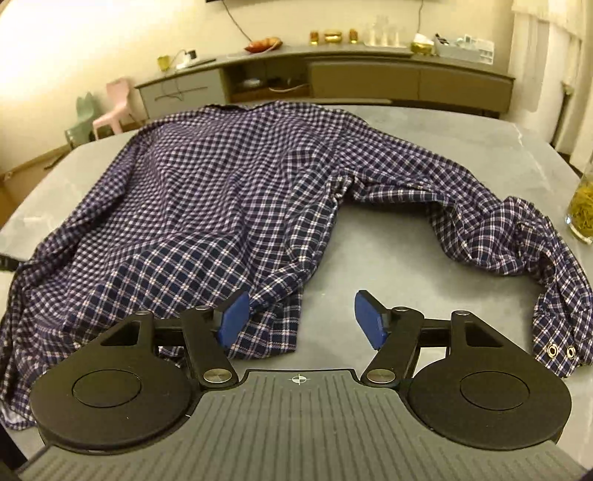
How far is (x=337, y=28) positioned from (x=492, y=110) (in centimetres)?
98.3

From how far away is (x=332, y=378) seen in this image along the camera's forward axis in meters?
0.059

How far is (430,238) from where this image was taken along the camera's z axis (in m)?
0.247

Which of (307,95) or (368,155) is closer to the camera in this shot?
(368,155)

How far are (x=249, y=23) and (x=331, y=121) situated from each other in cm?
146.4

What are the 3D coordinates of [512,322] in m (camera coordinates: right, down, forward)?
(0.180, 0.070, 0.179)

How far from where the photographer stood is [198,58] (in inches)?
56.92

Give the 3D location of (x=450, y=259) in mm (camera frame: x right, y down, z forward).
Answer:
(137, 17, 230)

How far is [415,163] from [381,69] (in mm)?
1134

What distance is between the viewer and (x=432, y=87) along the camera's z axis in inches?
44.52

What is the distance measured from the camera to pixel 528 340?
0.164 m

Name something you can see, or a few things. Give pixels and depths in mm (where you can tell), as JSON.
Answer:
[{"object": "shirt", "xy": [222, 192]}, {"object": "glass jar", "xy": [584, 207]}, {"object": "pink chair", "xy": [118, 108], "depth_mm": 1571}, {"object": "long low sideboard", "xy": [371, 78], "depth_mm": 1169}, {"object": "cuff", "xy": [556, 352]}, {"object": "table", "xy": [389, 252], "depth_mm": 239}]

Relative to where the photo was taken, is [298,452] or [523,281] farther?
[523,281]

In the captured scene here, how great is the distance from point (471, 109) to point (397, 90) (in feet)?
1.555

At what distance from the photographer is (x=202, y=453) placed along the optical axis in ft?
0.127

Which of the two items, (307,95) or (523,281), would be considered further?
(307,95)

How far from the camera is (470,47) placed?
1069 millimetres

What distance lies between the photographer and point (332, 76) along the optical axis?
1199 mm
